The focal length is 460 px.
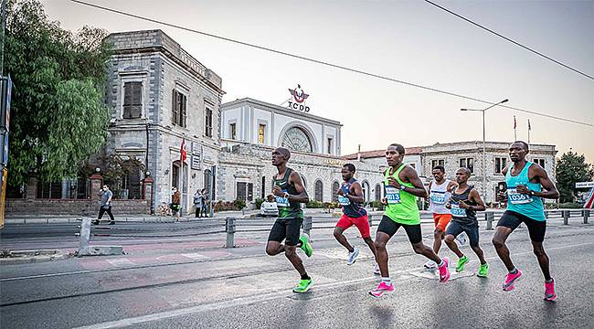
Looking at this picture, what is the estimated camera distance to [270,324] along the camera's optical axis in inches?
185

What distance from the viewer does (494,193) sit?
67.7 m

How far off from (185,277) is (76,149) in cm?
1882

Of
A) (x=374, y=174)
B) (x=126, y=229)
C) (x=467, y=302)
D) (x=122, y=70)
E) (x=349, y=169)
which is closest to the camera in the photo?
(x=467, y=302)

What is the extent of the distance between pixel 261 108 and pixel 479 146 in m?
34.1

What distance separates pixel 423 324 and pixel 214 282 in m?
3.37

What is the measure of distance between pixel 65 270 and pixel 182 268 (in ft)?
6.58

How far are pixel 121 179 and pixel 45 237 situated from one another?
1275 centimetres

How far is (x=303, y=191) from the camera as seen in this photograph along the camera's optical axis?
21.0 ft

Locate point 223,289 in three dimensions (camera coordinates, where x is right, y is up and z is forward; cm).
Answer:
(-104, -176, 646)

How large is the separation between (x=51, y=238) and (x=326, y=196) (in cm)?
3518

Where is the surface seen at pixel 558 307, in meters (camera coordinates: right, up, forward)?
(3.20, -1.75, 5.61)

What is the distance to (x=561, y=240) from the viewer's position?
14.6m

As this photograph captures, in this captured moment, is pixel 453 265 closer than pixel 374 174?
Yes

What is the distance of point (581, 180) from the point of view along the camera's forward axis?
246 ft

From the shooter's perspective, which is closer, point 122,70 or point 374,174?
point 122,70

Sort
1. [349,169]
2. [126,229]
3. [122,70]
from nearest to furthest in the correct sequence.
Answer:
[349,169] → [126,229] → [122,70]

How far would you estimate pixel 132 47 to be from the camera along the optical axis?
28328mm

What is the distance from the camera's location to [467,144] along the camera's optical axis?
222ft

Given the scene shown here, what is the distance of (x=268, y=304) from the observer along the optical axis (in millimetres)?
5516

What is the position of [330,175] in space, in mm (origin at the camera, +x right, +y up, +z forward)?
(3502, -1103, 48156)

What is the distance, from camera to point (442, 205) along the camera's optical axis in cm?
879
